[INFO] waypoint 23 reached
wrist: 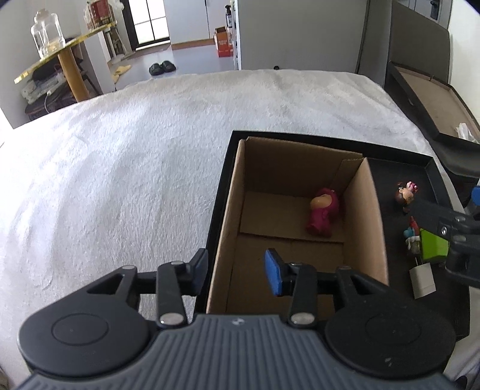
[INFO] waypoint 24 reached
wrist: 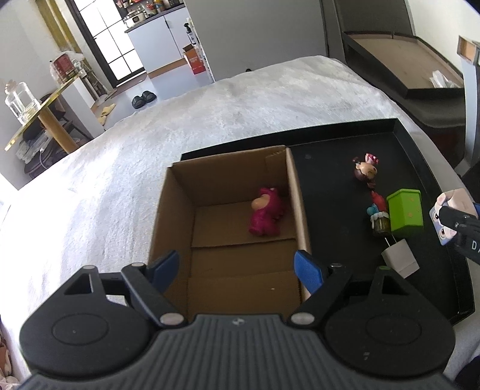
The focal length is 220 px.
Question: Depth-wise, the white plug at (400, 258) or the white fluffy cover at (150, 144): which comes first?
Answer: the white plug

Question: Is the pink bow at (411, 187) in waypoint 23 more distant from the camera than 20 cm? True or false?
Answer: true

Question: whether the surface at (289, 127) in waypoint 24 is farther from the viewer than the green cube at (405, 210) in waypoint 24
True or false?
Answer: true

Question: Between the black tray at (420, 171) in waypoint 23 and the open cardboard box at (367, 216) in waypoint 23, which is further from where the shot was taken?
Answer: the black tray

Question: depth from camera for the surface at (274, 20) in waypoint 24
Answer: 108 cm

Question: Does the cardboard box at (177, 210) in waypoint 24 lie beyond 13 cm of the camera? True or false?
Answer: true

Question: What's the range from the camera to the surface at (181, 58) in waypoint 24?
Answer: 210 cm

